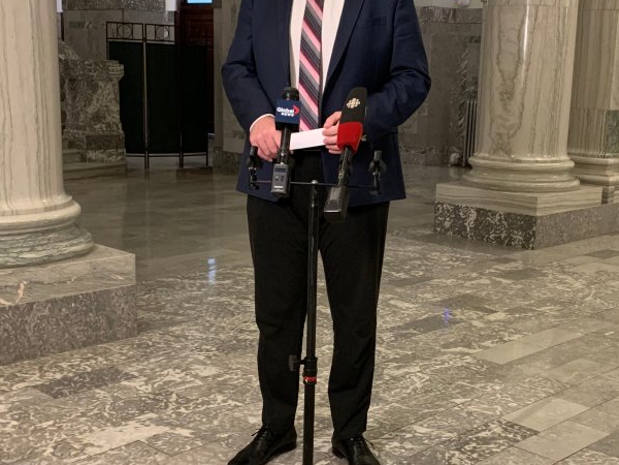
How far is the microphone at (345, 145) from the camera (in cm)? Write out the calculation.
Edges: (356, 87), (336, 219)
Physical size parallel to the image plane ≈ 35.9 cm
Size in the image = √((356 - 336)² + (219 - 87)²) = 134 px
Focal length ≈ 980 px
Distance = focal length × physical size / size in the image = 980 × 35.9 / 134 = 262.6 cm
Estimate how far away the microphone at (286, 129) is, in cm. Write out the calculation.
Edges: (289, 87), (283, 197)
Physical size parallel to the image plane ≈ 29.6 cm
Size in the image = √((289 - 283)² + (197 - 87)²) = 110 px
Distance = focal length × physical size / size in the image = 980 × 29.6 / 110 = 263.7 cm
